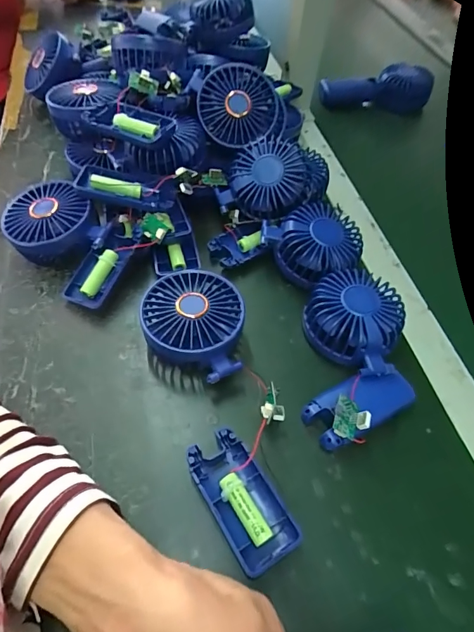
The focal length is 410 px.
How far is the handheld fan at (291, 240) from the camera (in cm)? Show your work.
Opposite edges: (223, 268), (354, 221)
Actual span ≈ 14.4 cm
Span in pixels = sqrt((354 - 223)^2 + (268 - 221)^2) = 139 px
Depth = focal length * actual span / span in pixels = 410 * 14.4 / 139 = 42.5 cm
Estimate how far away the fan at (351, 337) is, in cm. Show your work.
Opposite edges: (359, 269), (357, 443)
Actual span ≈ 15.0 cm
Span in pixels = sqrt((359 - 357)^2 + (443 - 269)^2) = 174 px
Depth = focal length * actual span / span in pixels = 410 * 15.0 / 174 = 35.3 cm
